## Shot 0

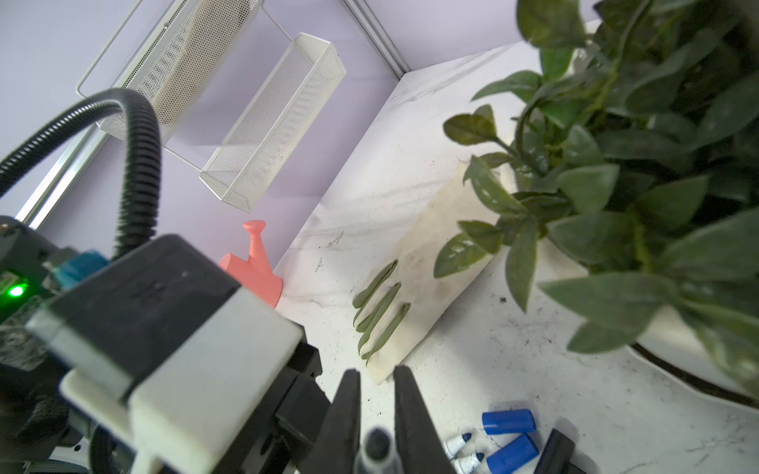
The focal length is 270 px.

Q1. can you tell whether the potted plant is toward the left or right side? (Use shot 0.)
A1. right

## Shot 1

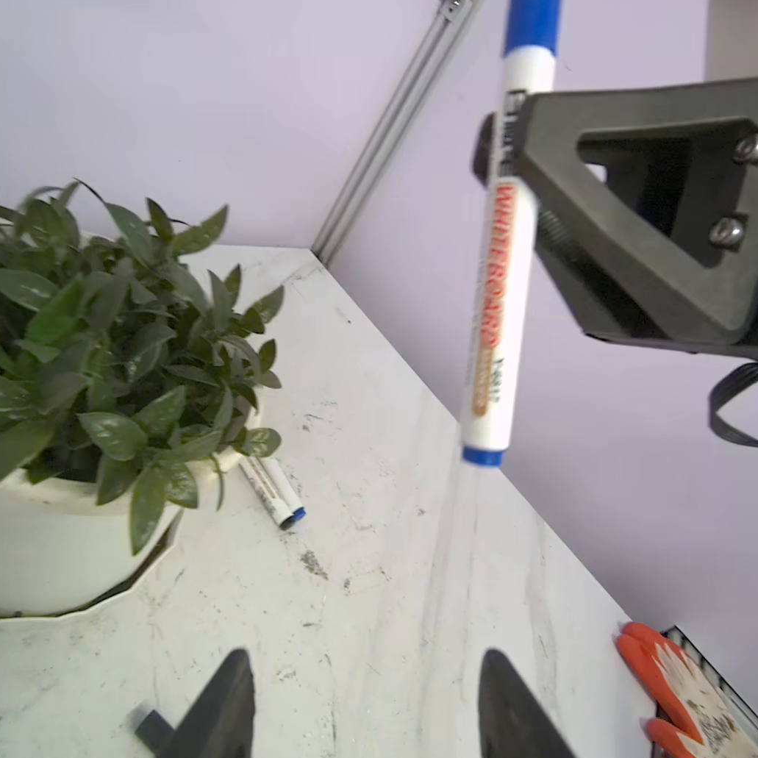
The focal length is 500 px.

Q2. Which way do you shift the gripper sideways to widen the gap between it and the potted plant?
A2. right

